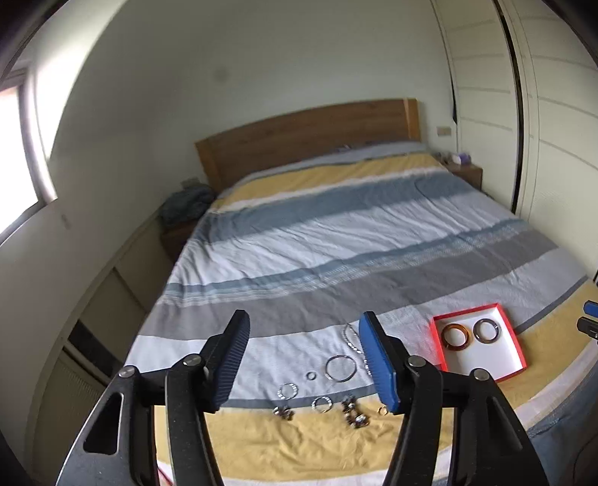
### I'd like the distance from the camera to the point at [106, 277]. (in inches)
41.3 in

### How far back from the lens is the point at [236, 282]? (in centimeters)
80.7 cm

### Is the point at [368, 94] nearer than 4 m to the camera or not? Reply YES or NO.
YES

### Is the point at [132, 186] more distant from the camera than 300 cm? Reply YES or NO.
NO

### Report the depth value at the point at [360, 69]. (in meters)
1.449 m

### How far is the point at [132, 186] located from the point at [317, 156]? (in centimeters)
141.5 cm

